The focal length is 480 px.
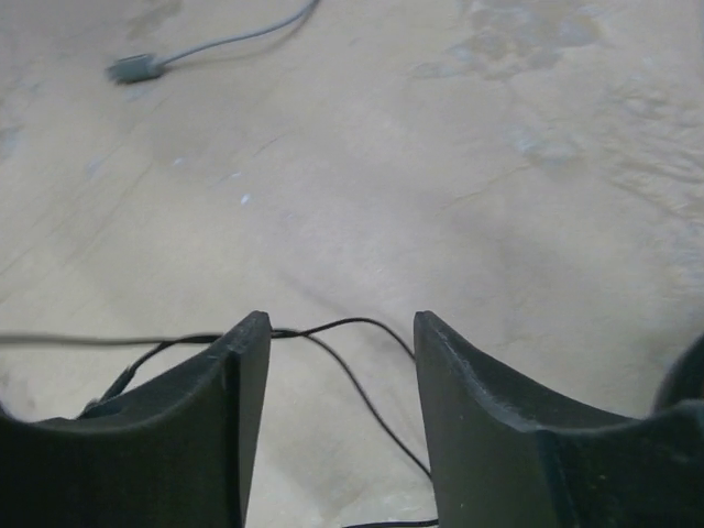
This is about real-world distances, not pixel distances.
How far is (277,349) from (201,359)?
0.20 metres

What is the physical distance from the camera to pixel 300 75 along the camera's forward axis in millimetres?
348

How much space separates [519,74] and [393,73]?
8.2cm

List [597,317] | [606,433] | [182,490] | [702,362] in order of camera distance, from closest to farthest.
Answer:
[606,433]
[182,490]
[702,362]
[597,317]

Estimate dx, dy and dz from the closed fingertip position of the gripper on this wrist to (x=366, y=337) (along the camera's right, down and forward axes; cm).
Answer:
(1.2, 2.6, 13.3)

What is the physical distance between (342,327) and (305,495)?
9.8cm

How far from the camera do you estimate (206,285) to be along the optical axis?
324 mm

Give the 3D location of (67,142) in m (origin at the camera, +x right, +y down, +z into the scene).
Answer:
(-0.243, -0.104, 0.403)

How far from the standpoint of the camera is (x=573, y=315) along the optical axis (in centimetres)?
25.3

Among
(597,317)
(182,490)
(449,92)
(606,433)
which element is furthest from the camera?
(449,92)

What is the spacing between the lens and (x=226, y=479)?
0.09m

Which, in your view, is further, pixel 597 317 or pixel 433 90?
pixel 433 90

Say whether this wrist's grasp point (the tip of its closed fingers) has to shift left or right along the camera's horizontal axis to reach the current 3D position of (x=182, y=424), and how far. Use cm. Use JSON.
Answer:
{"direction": "left", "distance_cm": 2.1}

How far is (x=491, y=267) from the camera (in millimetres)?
272

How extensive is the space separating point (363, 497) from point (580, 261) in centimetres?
17.5

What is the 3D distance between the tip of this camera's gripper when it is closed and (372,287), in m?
0.14

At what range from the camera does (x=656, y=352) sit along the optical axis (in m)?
0.24

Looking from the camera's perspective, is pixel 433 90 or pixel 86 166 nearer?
pixel 433 90

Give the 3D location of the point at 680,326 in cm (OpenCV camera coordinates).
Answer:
(16.3, 3.1, 23.7)

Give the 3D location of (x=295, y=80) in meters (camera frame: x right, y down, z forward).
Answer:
(-0.042, -0.133, 0.349)

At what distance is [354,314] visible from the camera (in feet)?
0.95

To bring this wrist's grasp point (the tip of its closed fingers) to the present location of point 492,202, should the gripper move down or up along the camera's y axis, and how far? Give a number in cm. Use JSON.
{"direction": "up", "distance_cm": 5.3}

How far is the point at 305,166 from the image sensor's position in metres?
0.33

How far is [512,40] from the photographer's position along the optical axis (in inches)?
12.06

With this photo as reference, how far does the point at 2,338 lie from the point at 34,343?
1.37 inches

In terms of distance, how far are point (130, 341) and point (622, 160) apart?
0.33 metres

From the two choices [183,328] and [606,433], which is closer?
[606,433]
